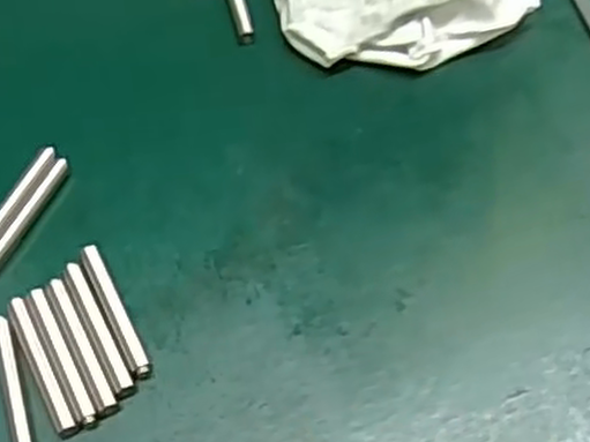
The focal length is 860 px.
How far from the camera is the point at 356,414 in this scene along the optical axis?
0.995 ft

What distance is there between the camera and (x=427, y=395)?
306mm

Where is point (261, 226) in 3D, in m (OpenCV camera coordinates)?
(-0.013, 0.003, 0.347)

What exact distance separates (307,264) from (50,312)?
99 mm

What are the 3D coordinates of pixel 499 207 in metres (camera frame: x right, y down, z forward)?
(0.084, -0.005, 0.349)

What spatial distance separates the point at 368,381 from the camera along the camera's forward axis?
12.20 inches

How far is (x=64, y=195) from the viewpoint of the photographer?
0.360m

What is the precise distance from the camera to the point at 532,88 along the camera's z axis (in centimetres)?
38.6

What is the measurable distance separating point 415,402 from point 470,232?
0.077 metres

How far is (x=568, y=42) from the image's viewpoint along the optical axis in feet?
1.311

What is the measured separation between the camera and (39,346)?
317 millimetres

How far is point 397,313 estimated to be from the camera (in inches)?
12.76

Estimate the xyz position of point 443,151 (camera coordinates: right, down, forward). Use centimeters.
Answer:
(6.4, -2.9, 36.8)

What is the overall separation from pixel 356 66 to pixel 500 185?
0.088m

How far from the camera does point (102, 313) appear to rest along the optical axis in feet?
1.060
